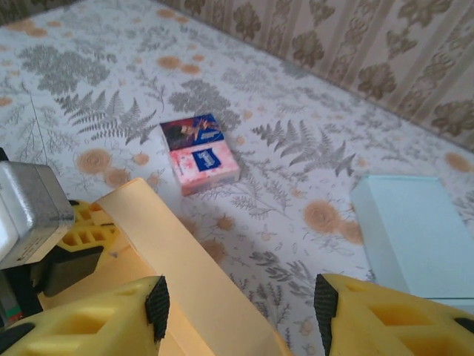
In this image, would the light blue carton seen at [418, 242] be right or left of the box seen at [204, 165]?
right

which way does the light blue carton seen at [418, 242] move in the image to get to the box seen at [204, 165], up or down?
up

